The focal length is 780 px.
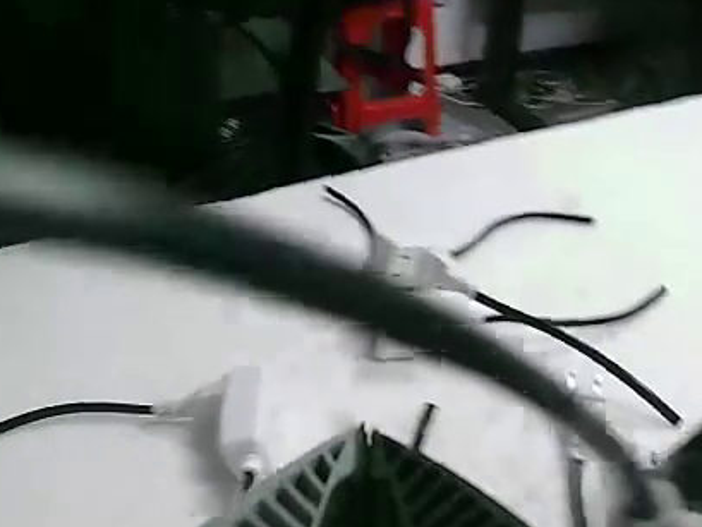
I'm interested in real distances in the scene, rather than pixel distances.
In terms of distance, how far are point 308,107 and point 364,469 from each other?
58.3 centimetres

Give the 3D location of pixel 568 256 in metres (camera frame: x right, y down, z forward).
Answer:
(0.119, -0.004, 0.420)

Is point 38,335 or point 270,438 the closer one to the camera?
point 270,438

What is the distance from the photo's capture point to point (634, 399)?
13.46 inches

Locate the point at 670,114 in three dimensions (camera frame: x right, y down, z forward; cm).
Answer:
(22.4, -10.5, 54.2)

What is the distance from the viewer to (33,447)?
1.080ft

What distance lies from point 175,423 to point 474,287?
162mm

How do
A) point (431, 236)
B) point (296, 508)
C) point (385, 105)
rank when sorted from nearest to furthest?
point (296, 508)
point (431, 236)
point (385, 105)

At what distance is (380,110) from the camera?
4.258 feet

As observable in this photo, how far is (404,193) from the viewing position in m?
0.47

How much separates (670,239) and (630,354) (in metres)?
0.10

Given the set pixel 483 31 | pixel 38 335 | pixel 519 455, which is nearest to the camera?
pixel 519 455

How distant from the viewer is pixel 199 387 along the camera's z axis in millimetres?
348

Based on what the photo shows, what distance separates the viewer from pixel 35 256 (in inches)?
16.55

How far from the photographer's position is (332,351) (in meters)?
0.36

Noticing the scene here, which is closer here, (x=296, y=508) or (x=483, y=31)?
(x=296, y=508)

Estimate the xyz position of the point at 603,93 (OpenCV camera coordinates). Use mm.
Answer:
(506, -341, 1555)

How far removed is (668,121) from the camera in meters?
0.53

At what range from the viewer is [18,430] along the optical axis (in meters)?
0.34

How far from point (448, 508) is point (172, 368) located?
0.896 ft

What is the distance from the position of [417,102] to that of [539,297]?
959mm

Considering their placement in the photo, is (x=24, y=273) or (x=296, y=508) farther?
(x=24, y=273)

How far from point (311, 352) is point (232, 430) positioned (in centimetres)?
5.5
